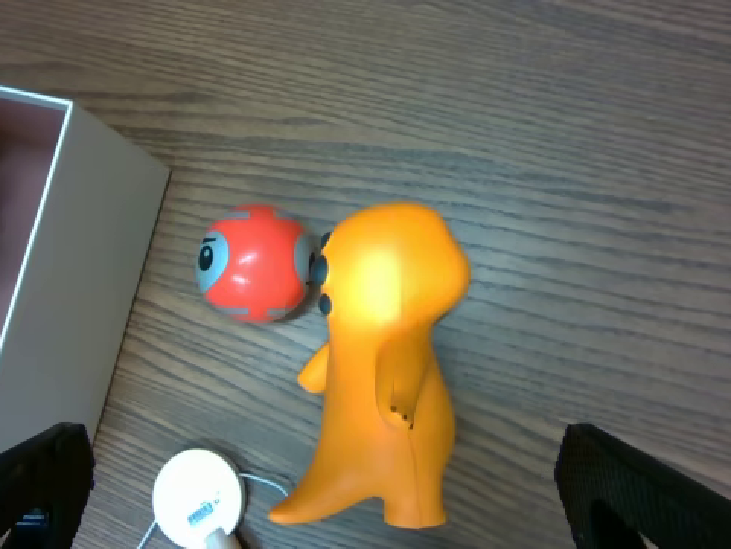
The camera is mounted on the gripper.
The sideways correction needed to align the end effector with the painted eye near x=215, y=249 is 48 millimetres left.
The distance separating the red ball from the fingertips is 141 millimetres.
Looking down the gripper's axis, the fingertips are behind the painted eye near x=215, y=249 by 140 millimetres.
